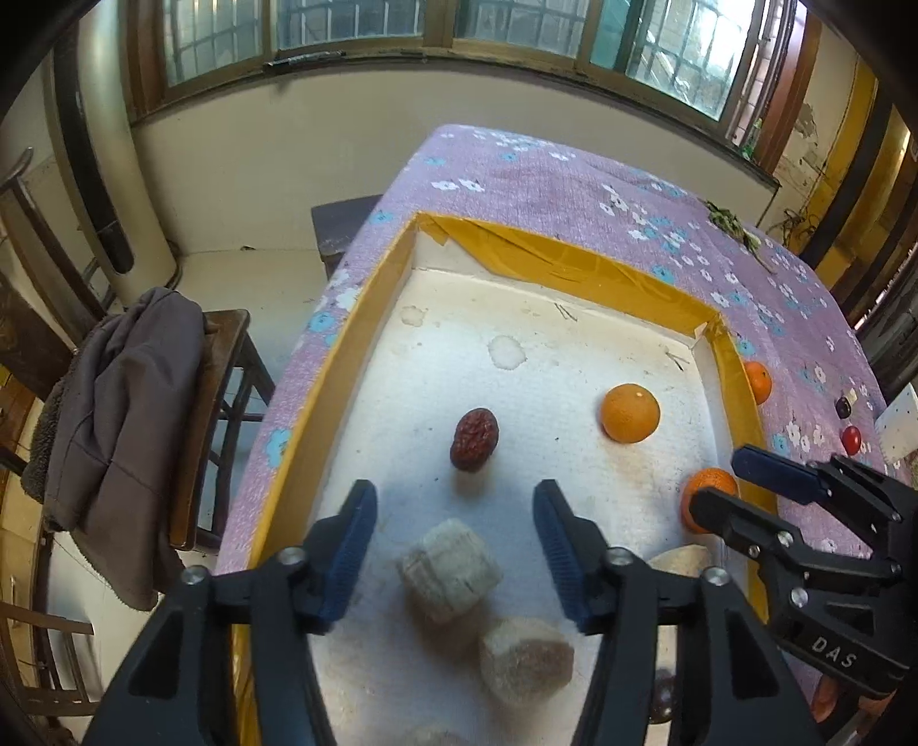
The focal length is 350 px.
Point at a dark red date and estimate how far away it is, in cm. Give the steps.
Location: (474, 439)
Endpoints: (466, 472), (484, 408)
Size in pixels = sqrt((484 - 466)^2 + (472 - 408)^2) = 66 px
True size ≈ 3.0 cm
Distance from the camera = focal length * true size / size in pixels = 350 * 3.0 / 66 = 15.9 cm
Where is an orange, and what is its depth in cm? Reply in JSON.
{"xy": [629, 414], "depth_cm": 16.0}
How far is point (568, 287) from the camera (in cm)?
21.9
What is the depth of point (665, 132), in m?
0.783
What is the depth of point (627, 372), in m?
0.204
